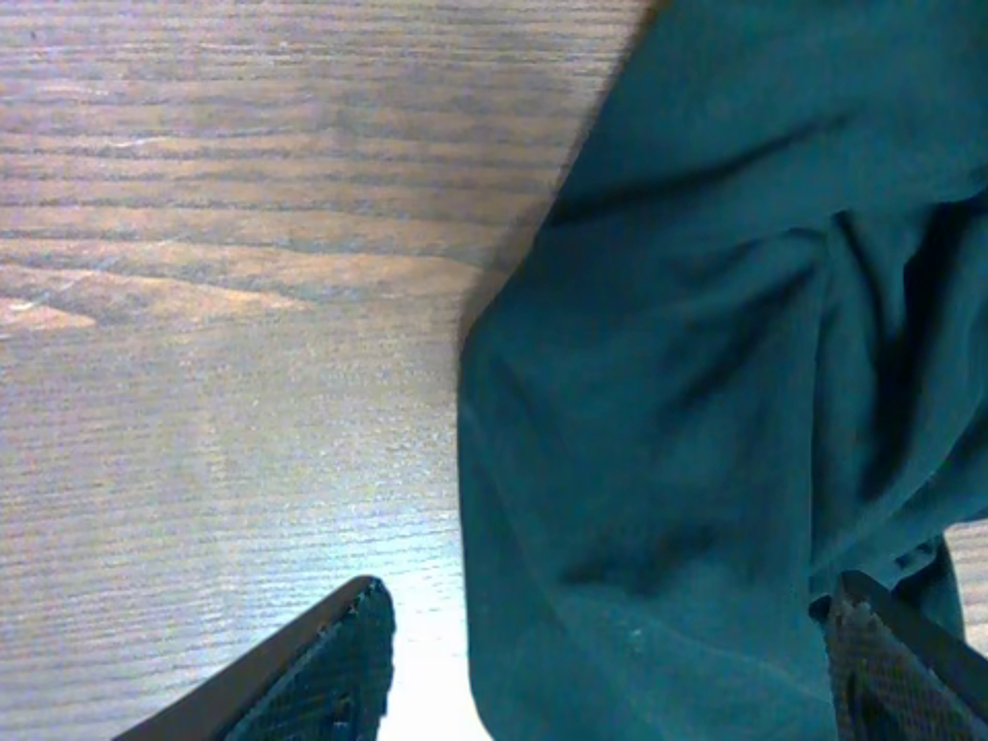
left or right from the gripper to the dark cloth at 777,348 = right
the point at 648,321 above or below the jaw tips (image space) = above
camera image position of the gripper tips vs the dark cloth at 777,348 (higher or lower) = lower
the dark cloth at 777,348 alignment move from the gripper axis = right 2.6 inches; down 1.0 inches
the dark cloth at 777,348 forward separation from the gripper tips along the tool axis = 5.9 inches
